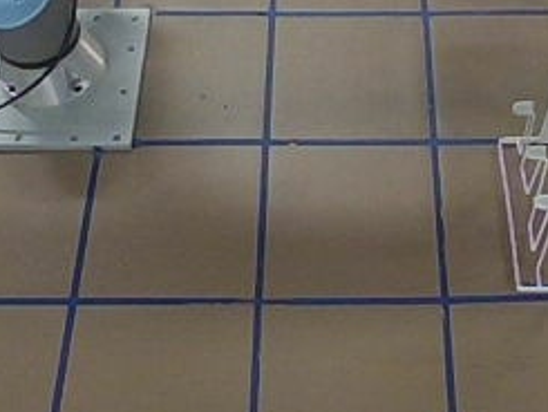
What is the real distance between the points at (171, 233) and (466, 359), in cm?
42.2
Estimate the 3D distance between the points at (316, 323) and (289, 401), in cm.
10.4
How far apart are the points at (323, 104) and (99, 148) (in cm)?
32.7
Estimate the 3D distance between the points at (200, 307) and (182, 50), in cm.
42.0
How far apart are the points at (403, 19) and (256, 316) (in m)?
0.532
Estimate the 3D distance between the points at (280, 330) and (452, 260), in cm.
24.2
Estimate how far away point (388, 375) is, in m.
1.012
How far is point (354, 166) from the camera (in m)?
1.158
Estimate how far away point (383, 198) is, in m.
1.138
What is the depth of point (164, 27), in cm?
128.6
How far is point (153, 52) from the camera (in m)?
1.257
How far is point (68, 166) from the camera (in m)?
1.160
